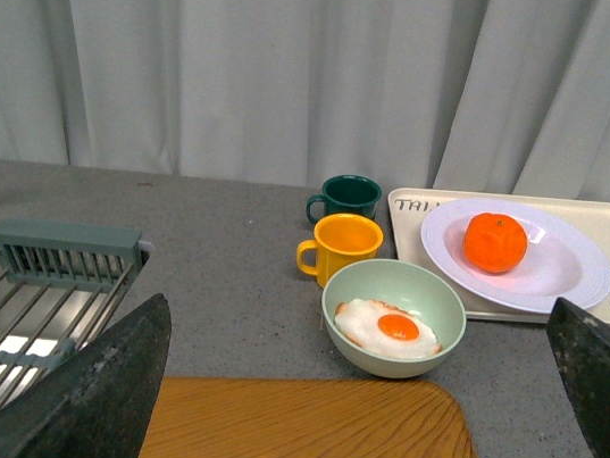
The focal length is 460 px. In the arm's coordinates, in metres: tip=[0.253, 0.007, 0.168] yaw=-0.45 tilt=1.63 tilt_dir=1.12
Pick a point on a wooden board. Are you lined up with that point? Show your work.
Wooden board: pixel (222, 434)
Where the gripper would land if lowered vertically: below the image
Error right in the image ≈ -0.074 m
Error up in the image ≈ 0.162 m
Image right, in the arm's axes = (cos(yaw), sin(yaw)) = (cos(-0.45), sin(-0.45)) = (0.900, -0.435)
Image up, in the arm's axes = (-sin(yaw), cos(yaw)) = (0.435, 0.900)
Move = error right · image right + error up · image up = -0.074 · (0.900, -0.435) + 0.162 · (0.435, 0.900) = (0.004, 0.178) m
New position = tip + move = (0.253, 0.007) + (0.004, 0.178) = (0.257, 0.185) m
Length of the move = √(0.004² + 0.178²) = 0.178 m
Lined up (within 0.02 m)? 0.178 ≥ 0.02, so no
